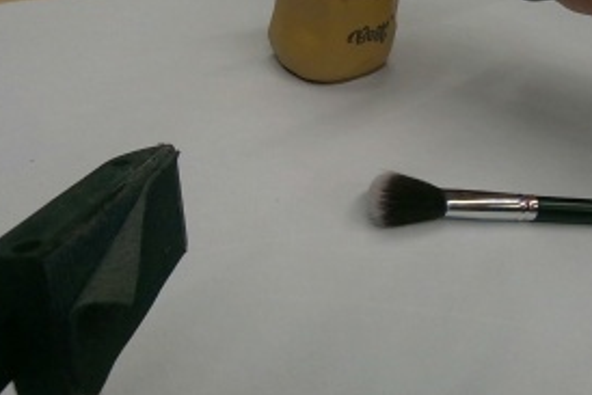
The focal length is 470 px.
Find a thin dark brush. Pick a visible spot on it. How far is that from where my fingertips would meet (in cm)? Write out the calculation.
Where the fingertips would meet: pixel (397, 174), depth ≈ 11.4 cm
Thin dark brush: pixel (405, 199), depth ≈ 20.8 cm
Forward = object depth − fingertip depth = 20.8 − 11.4 = 9.4 cm
Right of the fingertips ≈ 1.2 cm
Down from the fingertips ≈ 1.8 cm
Straight-line distance = √(forward² + right² + down²) = √(9.4² + 1.2² + 1.8²) = 9.6 cm
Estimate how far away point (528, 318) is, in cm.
18.3
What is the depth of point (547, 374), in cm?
16.6
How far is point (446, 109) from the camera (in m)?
0.300
